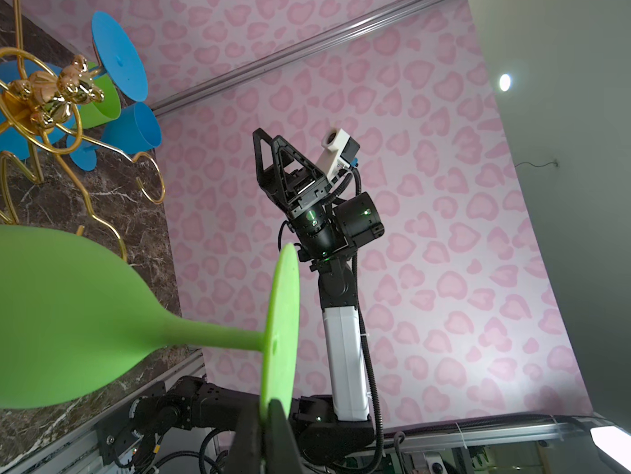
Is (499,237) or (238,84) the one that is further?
(238,84)

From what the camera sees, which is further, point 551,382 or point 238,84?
point 238,84

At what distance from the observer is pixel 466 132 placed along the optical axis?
0.879 metres

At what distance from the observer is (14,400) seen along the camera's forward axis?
0.098 meters

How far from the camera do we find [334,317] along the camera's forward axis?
0.487 m

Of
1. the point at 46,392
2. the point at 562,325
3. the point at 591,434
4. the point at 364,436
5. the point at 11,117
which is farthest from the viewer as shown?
the point at 562,325

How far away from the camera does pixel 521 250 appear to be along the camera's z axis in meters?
0.856

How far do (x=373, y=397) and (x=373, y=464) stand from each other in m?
0.085

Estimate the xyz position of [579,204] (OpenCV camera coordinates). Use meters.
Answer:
(1.630, -0.189, 2.270)

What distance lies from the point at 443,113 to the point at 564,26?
1749mm

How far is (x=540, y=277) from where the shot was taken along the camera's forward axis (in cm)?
84.7

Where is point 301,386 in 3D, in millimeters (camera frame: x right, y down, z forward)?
(-47, 397, 860)

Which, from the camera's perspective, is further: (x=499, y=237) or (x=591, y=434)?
(x=499, y=237)

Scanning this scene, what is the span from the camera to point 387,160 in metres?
0.889

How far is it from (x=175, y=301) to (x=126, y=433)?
336 mm

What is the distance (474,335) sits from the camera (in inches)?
33.14

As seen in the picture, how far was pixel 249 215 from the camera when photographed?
2.970 feet

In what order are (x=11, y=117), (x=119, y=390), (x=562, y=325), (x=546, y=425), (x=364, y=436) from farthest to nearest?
(x=562, y=325), (x=546, y=425), (x=119, y=390), (x=364, y=436), (x=11, y=117)

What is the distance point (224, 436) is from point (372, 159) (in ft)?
2.636

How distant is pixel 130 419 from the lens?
1.710 feet

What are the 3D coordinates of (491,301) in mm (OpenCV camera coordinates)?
(427, 153, 849)

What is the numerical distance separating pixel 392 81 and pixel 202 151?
0.584m

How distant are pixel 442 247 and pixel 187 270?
2.408 ft
